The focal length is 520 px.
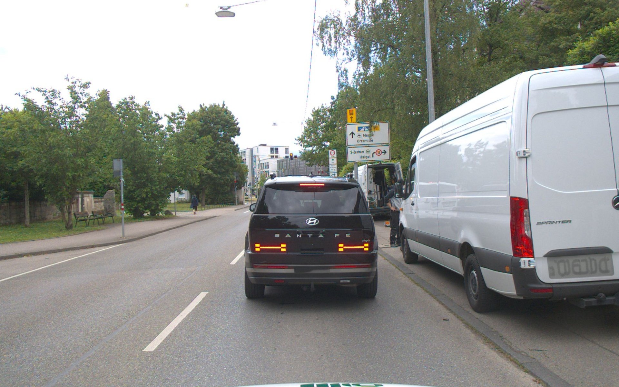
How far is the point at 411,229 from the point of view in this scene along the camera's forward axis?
10.3 meters

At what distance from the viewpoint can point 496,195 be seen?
5.71m

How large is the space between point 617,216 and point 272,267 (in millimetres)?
3891

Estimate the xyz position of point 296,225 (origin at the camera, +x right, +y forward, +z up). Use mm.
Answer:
(-236, 6656, -425)

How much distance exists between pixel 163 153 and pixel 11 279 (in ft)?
76.6

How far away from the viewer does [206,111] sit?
6072 cm

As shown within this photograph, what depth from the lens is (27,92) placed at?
2215cm

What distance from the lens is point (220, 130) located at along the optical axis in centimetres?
5985

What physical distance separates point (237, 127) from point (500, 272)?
56.7 meters

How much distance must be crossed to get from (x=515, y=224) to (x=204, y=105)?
58242 mm

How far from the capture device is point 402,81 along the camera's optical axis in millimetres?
21146

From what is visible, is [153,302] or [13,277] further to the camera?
[13,277]

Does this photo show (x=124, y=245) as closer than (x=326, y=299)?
No

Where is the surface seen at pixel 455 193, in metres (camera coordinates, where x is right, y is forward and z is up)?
(1.95, 7.21, -0.04)

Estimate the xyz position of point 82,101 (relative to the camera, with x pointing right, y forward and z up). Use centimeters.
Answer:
(-1008, 2257, 369)

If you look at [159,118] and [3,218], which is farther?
[159,118]

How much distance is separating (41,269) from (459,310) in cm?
1005

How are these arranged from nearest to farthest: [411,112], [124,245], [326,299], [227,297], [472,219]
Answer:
[472,219]
[326,299]
[227,297]
[124,245]
[411,112]

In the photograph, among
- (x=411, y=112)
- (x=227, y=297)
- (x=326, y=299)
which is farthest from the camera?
(x=411, y=112)

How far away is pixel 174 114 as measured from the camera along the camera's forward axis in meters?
36.0

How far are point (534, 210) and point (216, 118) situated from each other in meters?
57.0

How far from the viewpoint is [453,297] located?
24.1ft

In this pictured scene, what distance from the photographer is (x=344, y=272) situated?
6.61 metres
